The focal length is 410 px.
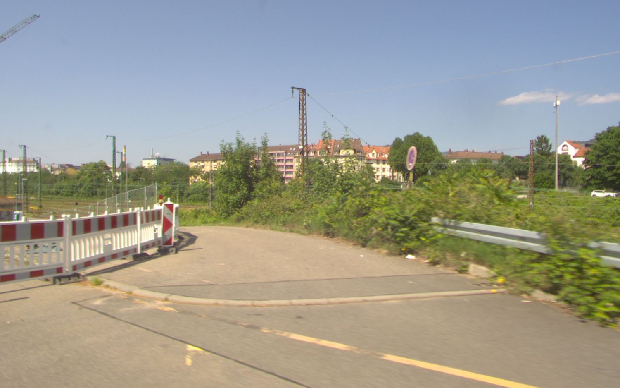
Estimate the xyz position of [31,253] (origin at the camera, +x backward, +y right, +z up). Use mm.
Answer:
(-9560, -6683, -1368)

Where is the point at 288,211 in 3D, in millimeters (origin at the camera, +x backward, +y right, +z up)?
(-17845, -934, -746)

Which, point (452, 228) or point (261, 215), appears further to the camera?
point (261, 215)

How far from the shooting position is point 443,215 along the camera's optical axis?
8.88 m

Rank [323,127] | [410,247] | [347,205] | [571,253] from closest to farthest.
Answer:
[571,253] → [410,247] → [347,205] → [323,127]

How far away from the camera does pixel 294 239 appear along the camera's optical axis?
12626mm

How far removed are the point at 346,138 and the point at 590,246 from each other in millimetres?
12915

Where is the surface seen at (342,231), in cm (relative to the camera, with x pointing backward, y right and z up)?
(-1212, 96, -106)

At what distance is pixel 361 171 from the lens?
17.0m

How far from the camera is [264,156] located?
2422 centimetres

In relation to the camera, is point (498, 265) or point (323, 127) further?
point (323, 127)

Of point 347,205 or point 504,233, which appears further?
point 347,205

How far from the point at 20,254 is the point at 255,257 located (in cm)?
538

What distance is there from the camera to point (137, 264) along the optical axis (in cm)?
819

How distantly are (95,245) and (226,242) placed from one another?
3.57m

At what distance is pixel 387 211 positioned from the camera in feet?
31.9

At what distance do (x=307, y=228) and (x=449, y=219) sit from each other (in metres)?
6.55

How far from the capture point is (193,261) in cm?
855

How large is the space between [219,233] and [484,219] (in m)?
9.50

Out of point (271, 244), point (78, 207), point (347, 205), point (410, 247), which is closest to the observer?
point (410, 247)

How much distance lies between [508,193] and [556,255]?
652 centimetres

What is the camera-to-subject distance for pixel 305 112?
34.8m

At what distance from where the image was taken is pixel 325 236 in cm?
1306
